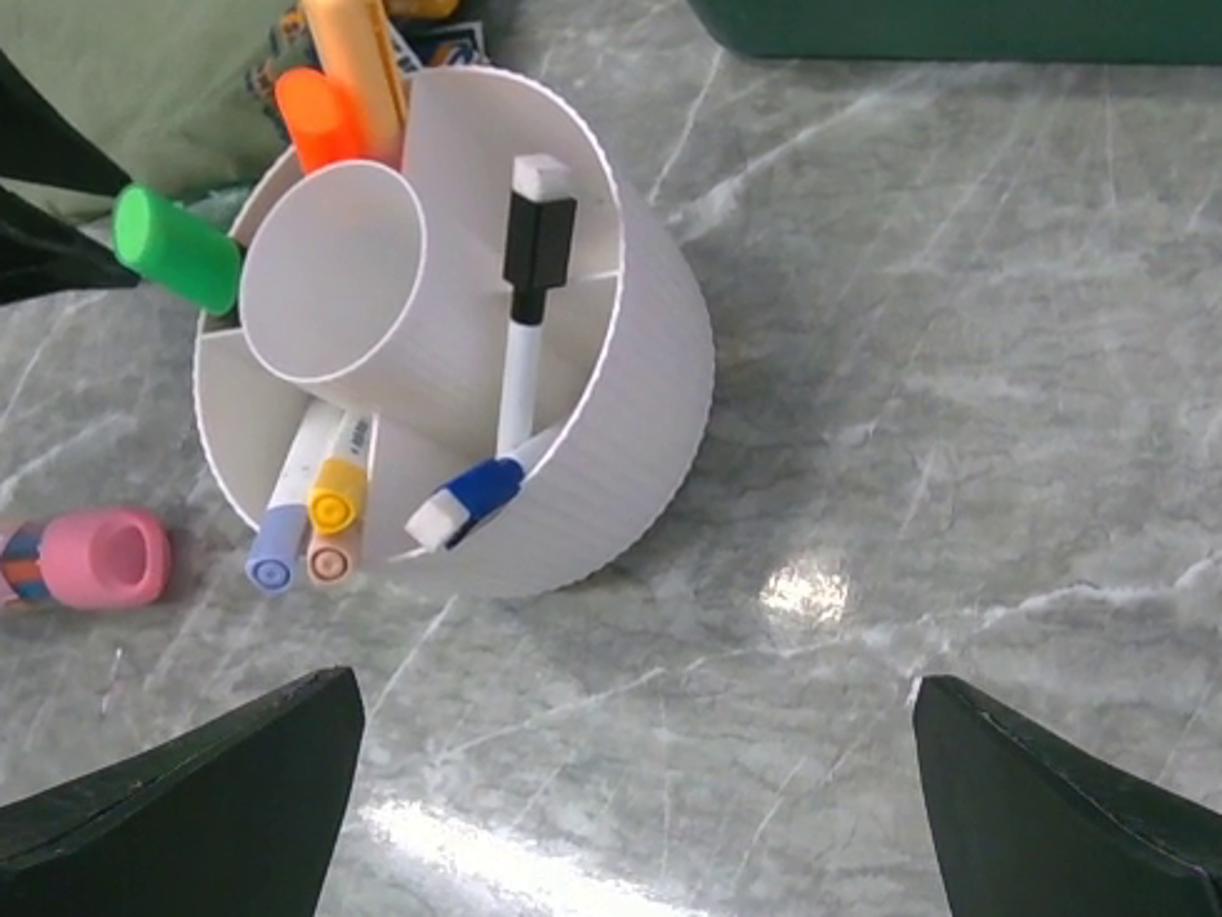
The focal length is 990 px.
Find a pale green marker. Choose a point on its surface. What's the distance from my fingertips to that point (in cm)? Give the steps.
Where the fingertips would meet: at (630, 696), depth ≈ 14.9 cm
Pale green marker: at (166, 243), depth ≈ 26.8 cm
Ahead = object depth - fingertip depth = 26.8 - 14.9 = 11.9 cm
Right of the fingertips ≈ -13.2 cm
Down from the fingertips ≈ -10.9 cm
Total distance = sqrt(ahead^2 + right^2 + down^2) = sqrt(11.9^2 + (-13.2)^2 + (-10.9)^2) = 20.8 cm
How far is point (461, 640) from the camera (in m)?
0.36
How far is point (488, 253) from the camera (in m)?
0.27
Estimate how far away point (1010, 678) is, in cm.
28.6
